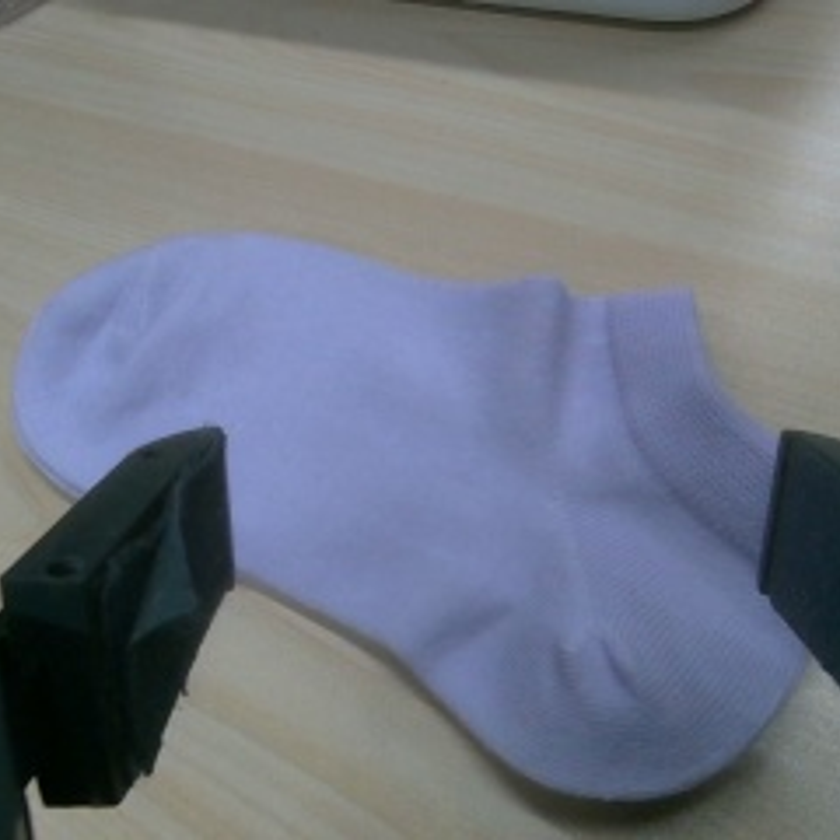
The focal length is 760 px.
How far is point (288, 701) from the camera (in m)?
0.146
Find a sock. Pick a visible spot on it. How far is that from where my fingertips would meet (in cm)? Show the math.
Where the fingertips would meet: pixel (485, 478), depth ≈ 11.2 cm
Sock: pixel (502, 460), depth ≈ 15.8 cm
Ahead = object depth - fingertip depth = 15.8 - 11.2 = 4.6 cm
Right of the fingertips ≈ 0.7 cm
Down from the fingertips ≈ 0.0 cm
Total distance = √(ahead² + right² + down²) = √(4.6² + 0.7² + 0.0²) = 4.7 cm
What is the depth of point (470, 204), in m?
0.207
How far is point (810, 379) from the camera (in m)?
0.160
